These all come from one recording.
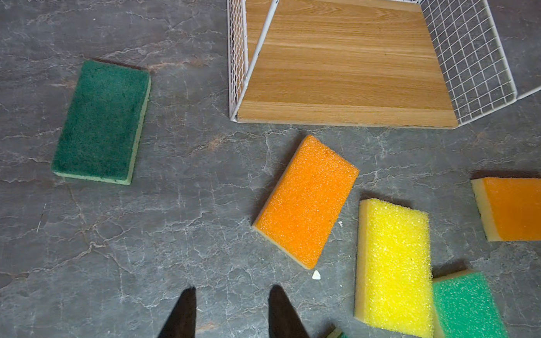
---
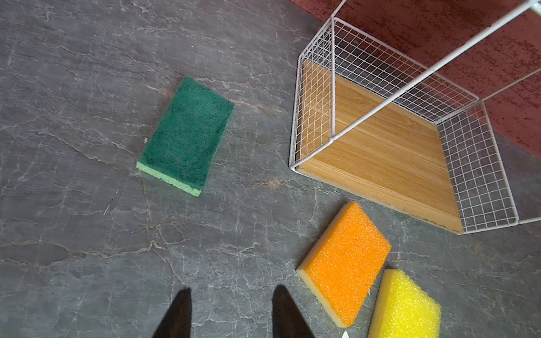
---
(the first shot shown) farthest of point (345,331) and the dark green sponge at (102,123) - Point (345,331)
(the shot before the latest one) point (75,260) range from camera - 22.3 cm
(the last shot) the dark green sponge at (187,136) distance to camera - 26.7 cm
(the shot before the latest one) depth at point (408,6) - 41.4 cm
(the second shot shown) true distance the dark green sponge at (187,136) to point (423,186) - 36.9 cm
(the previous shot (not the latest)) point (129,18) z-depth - 29.3 cm
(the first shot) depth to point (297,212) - 27.5 cm
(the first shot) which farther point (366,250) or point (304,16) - Point (304,16)
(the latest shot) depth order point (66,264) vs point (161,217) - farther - Point (161,217)
